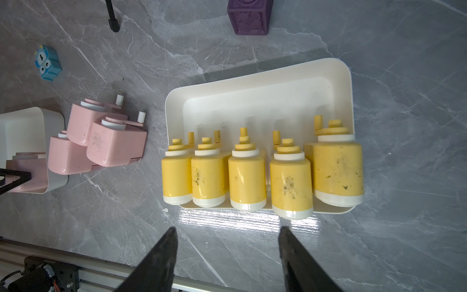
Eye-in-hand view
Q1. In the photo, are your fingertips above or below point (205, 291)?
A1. above

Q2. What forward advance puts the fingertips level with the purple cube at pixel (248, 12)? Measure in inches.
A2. 8.5

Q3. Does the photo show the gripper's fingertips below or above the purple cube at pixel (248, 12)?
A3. below

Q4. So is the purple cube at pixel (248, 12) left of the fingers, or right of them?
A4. right

